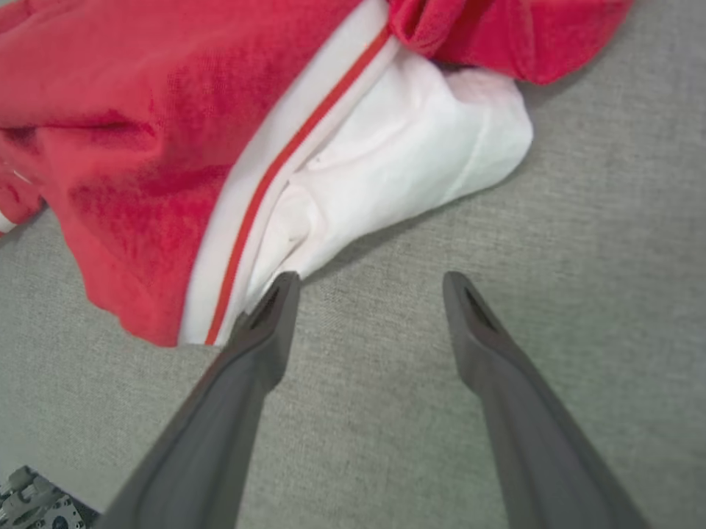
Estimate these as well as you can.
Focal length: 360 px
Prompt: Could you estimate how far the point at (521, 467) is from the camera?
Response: Close to 2.4 inches.

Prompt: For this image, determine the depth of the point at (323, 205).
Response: The depth is 4.3 inches.

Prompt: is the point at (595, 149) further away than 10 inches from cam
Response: No.

